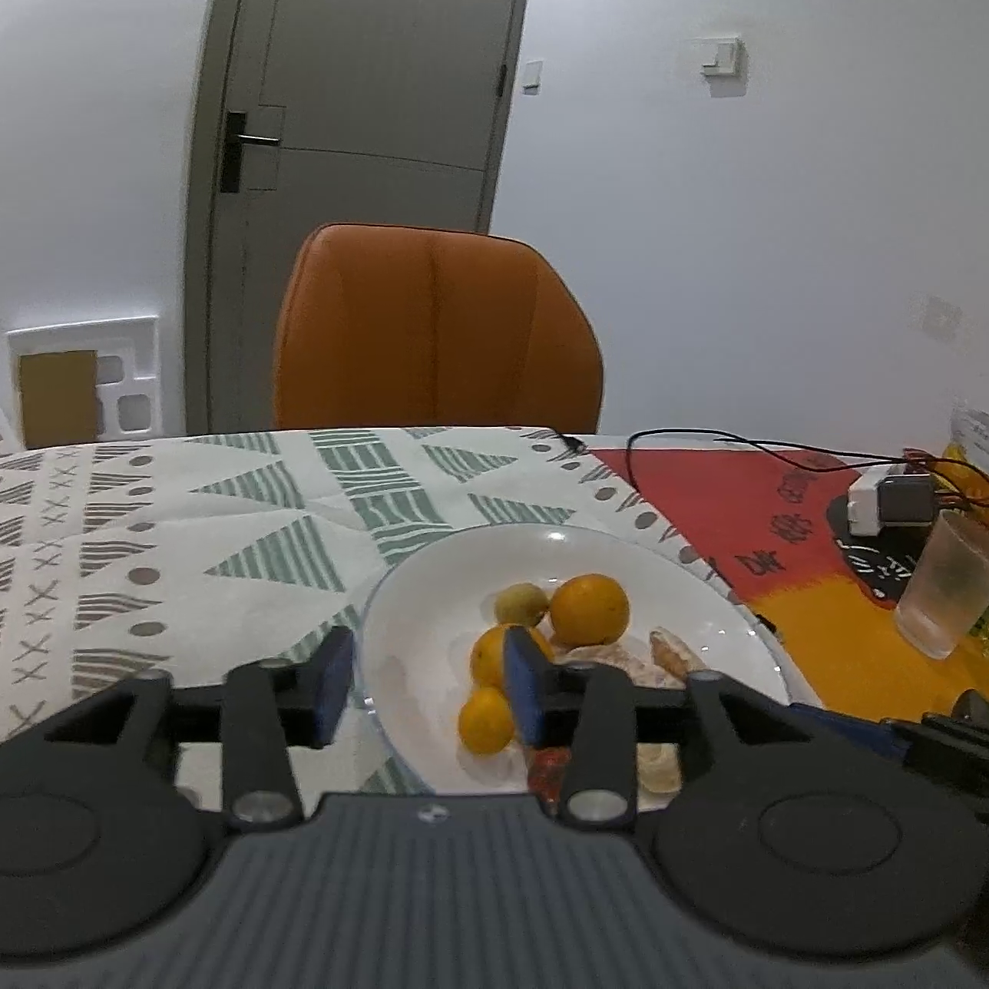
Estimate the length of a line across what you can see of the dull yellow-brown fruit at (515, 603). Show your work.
Real size ≈ 2.8 cm
Opposite edges: (494, 601), (547, 607)
Size in pixels = √((547 − 494)² + (607 − 601)²) = 53 px
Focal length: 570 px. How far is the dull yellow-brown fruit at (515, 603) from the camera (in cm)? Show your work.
Distance = focal length × real size / size in pixels = 570 × 2.8 / 53 = 30.1 cm
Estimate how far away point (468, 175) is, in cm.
151.1
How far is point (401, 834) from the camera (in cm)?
5.5
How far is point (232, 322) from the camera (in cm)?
150.0
